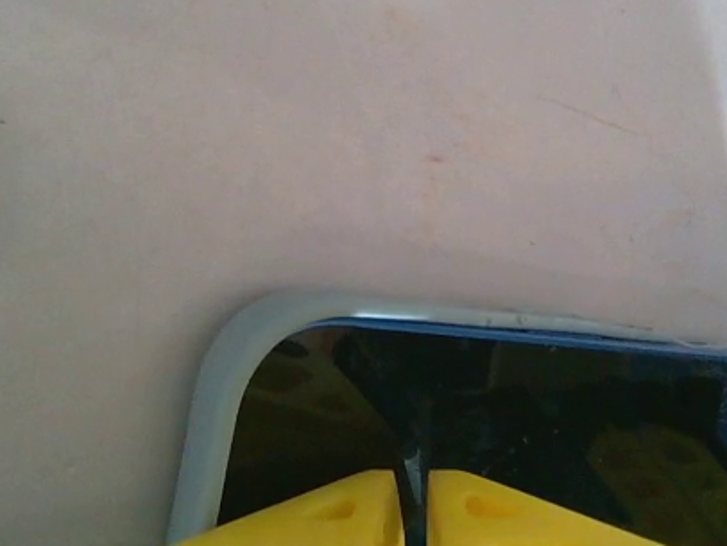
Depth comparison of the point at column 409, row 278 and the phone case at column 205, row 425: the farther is the point at column 409, row 278.
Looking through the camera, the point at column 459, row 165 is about 11.1 centimetres away.
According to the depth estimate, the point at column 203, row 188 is 8.9 centimetres from the camera.
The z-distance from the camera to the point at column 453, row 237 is 11.2 centimetres.
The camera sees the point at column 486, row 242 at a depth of 11.6 centimetres.
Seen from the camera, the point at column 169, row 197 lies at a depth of 8.6 centimetres.
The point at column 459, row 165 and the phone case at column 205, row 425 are 5.5 centimetres apart.
